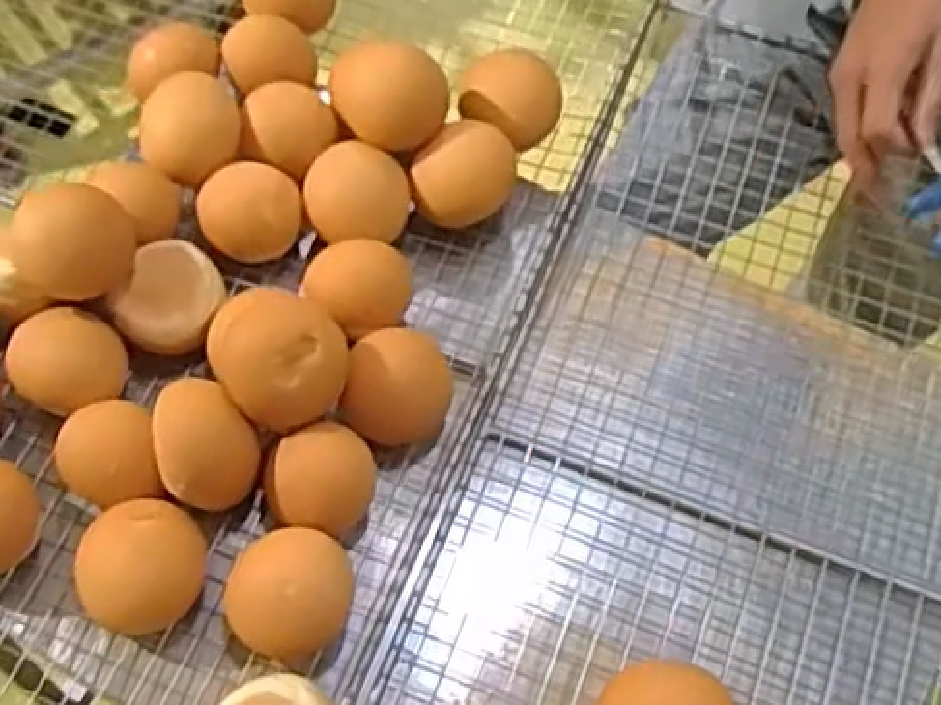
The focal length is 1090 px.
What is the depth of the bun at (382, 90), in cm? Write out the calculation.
Edges: (330, 97), (449, 97)
Actual size ≈ 8.8 cm
Size in the image = 449 - 330 = 119 px
Depth = focal length × actual size / size in the image = 1090 × 8.8 / 119 = 80.6 cm
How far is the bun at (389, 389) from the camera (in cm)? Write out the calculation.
Edges: (396, 327), (396, 451)
Actual size ≈ 8.5 cm
Size in the image = 451 - 327 = 124 px
Depth = focal length × actual size / size in the image = 1090 × 8.5 / 124 = 74.7 cm
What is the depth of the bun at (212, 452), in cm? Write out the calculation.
Edges: (205, 378), (206, 512)
Actual size ≈ 8.7 cm
Size in the image = √((206 - 205)² + (512 - 378)²) = 134 px
Depth = focal length × actual size / size in the image = 1090 × 8.7 / 134 = 70.8 cm
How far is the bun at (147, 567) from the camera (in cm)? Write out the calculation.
Edges: (139, 498), (139, 637)
Actual size ≈ 9.0 cm
Size in the image = 637 - 498 = 139 px
Depth = focal length × actual size / size in the image = 1090 × 9.0 / 139 = 70.6 cm
